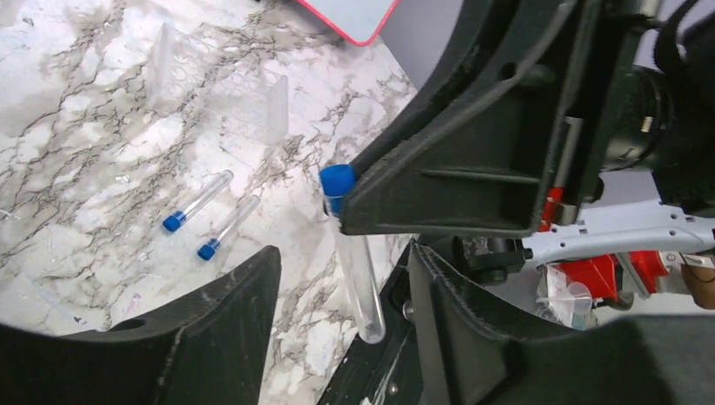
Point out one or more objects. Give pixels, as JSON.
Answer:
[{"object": "held tube", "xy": [356, 271]}, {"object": "clear plastic rack", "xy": [221, 90]}]

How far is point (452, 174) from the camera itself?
14.3 cm

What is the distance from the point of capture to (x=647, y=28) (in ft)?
0.423

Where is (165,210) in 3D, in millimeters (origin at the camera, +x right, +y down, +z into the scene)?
(-170, 7, 333)

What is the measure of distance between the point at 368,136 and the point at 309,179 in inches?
5.47

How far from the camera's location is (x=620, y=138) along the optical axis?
0.164 m

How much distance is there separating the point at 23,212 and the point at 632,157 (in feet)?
1.256

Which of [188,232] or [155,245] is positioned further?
[188,232]

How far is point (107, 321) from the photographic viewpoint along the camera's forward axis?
11.06 inches

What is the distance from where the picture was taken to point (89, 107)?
12.54 inches

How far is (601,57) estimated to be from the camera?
0.141 meters

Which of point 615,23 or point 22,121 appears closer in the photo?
point 615,23

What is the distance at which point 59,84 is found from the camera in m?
0.309

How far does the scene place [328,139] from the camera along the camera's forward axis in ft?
1.616

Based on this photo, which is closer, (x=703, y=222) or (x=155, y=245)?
(x=155, y=245)

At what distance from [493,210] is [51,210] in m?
0.310

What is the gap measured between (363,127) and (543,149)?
0.423 m

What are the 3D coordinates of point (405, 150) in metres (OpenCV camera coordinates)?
(0.018, -0.019, 0.138)
